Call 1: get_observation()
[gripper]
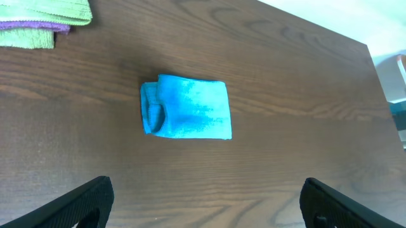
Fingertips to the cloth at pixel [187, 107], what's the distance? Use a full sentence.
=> Measured from the fingertips, the cloth at pixel [187, 107] is 25.7 centimetres away.
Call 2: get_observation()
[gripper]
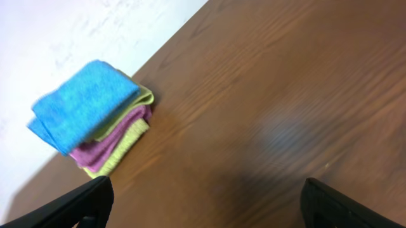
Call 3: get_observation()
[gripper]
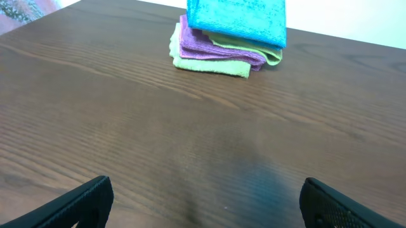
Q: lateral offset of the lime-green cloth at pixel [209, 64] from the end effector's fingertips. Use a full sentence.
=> The sideways correction needed to align the end effector with the lime-green cloth at pixel [209, 64] is 0.9 centimetres to the right.
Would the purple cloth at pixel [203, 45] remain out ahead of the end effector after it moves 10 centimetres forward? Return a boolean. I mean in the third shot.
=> true
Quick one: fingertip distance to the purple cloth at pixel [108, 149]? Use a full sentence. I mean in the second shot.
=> The gap between the jaw tips and the purple cloth at pixel [108, 149] is about 32.3 centimetres.
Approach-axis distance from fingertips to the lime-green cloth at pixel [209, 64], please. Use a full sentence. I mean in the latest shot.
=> In the gripper's forward direction, the gap from the tips to the lime-green cloth at pixel [209, 64] measures 29.3 centimetres.
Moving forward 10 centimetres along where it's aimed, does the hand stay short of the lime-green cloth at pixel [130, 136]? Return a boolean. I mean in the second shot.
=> true
